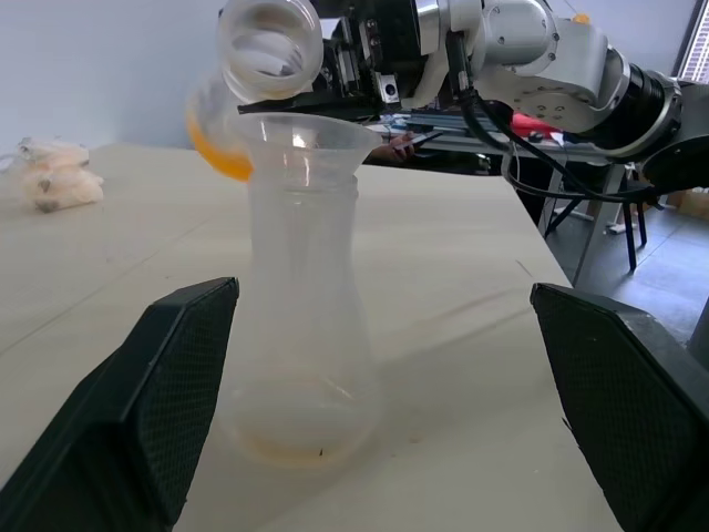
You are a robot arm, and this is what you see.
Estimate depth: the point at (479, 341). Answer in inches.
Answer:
12.5
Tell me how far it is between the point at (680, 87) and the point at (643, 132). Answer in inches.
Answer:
1.6
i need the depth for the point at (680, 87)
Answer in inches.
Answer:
11.8
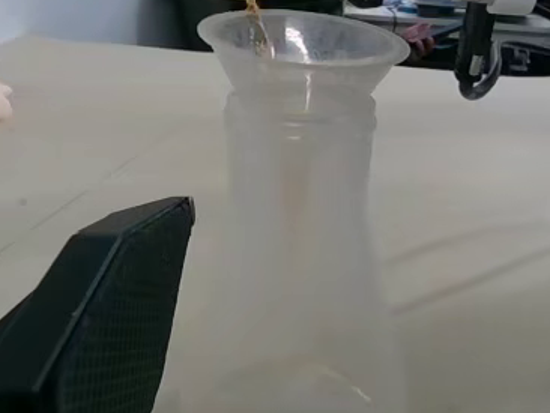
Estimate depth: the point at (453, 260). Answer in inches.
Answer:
13.8
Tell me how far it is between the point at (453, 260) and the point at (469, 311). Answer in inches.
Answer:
2.1
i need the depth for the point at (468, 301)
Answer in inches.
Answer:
12.3
